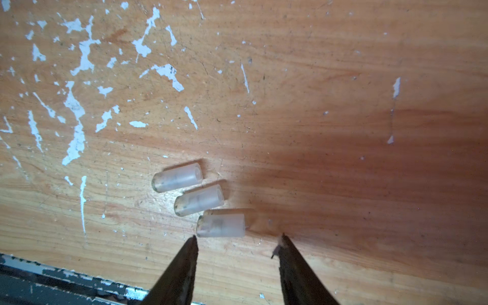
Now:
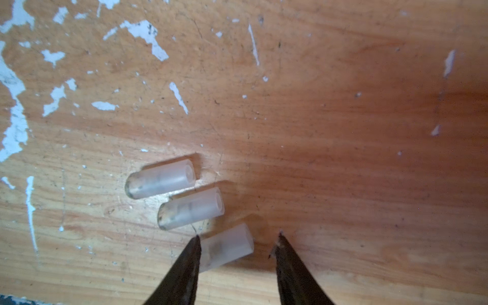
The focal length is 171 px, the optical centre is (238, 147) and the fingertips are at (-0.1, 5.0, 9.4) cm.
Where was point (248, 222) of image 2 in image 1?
[242, 213]
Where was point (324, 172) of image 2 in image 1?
[301, 173]
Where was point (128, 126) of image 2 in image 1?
[154, 139]
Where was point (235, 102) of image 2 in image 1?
[232, 120]
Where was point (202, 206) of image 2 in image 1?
[207, 199]
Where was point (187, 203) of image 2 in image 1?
[196, 195]
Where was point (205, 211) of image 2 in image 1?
[209, 203]
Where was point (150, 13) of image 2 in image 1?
[172, 59]
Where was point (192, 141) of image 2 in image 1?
[200, 150]
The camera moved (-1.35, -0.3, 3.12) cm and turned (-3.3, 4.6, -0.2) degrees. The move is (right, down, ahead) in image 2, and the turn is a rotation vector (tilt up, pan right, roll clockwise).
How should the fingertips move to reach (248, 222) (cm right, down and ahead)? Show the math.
Match in image 1: (242, 213)
Lens distortion: small
Corrected for the turn = (242, 213) rotated by (3.3, -4.6, 0.2) degrees = (228, 202)
Parallax in x = 228 − 248 = -20 px
Pixels from centre = 228 − 238 = -10 px
Depth = (focal length × move right − pixels from centre × move ahead) / parallax = (171 × (-1.35) − (-10) × 3.12) / (-20) = (-230.85 − (-31.2)) / (-20) = -199.65 / (-20) = 10.0 cm
Right of the camera ≈ 0.6 cm
Down from the camera ≈ 4.1 cm
Offset = (right, down, depth) − fingertips = (0.6, 4.1, 10.0) − (-0.1, 5.0, 9.4) = (0.7, -0.9, 0.6) cm
Between the fingers? maybe
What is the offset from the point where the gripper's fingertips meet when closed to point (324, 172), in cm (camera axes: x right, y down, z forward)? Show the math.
Match in image 1: (301, 173)
Lens distortion: small
Corrected for the turn = (301, 173) rotated by (3.3, -4.6, 0.2) degrees = (285, 163)
Parallax in x = 285 − 324 = -39 px
Pixels from centre = 285 − 238 = 47 px
Depth = (focal length × move right − pixels from centre × move ahead) / parallax = (171 × (-1.35) − 47 × 3.12) / (-39) = (-230.85 − 146.64) / (-39) = -377.49 / (-39) = 9.7 cm
Right of the camera = (x − centre x) × depth / focal length = (324 − 238) × 9.7 / 171 = 4.9 cm
Down from the camera = (y − centre y) × depth / focal length = (172 − 147) × 9.7 / 171 = 1.4 cm
Offset = (right, down, depth) − fingertips = (4.9, 1.4, 9.7) − (-0.1, 5.0, 9.4) = (5.0, -3.6, 0.3) cm
Between the fingers? no
